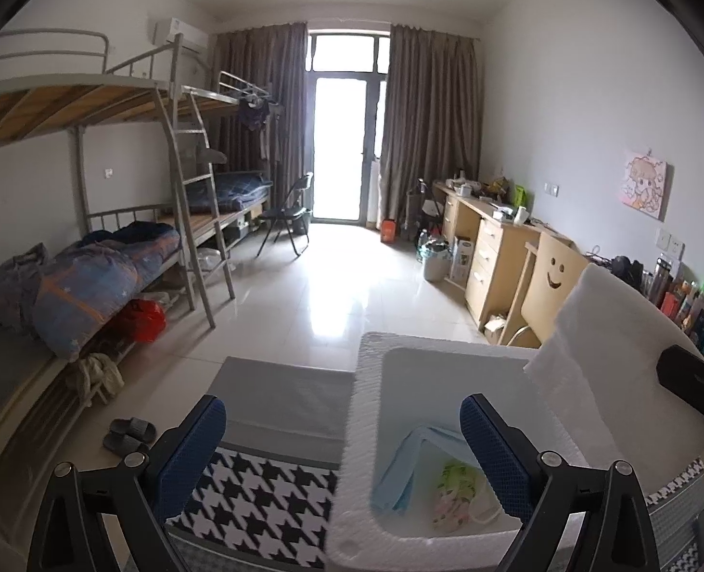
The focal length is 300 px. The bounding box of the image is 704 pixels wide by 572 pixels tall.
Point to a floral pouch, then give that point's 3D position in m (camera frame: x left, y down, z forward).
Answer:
(455,494), at (-0.091, 0.175, 0.195)

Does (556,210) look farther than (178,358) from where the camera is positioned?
Yes

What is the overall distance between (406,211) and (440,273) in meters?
1.01

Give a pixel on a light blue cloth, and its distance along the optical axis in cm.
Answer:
(402, 477), 20.9 cm

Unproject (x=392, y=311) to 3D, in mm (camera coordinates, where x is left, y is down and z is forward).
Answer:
(-282, 173, 2049)

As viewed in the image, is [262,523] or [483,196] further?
[483,196]

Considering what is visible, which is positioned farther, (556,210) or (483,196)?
(483,196)

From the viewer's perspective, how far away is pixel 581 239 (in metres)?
1.44

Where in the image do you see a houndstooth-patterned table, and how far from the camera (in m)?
(262, 496), 0.237 m

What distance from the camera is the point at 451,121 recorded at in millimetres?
3054

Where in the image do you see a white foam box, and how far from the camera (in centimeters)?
(364, 438), 14.8 centimeters

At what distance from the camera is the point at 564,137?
1505 millimetres

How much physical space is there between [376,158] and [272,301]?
2.35 meters

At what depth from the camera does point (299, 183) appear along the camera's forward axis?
103.15 inches

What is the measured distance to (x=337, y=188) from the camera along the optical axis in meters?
3.62

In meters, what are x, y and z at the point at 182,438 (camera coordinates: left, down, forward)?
(0.052, 0.046, 0.071)

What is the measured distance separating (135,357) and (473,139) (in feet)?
12.76

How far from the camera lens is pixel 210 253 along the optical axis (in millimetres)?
2051

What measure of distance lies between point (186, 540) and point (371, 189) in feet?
12.25

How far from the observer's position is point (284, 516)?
0.22 m

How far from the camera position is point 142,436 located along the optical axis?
2.882 ft
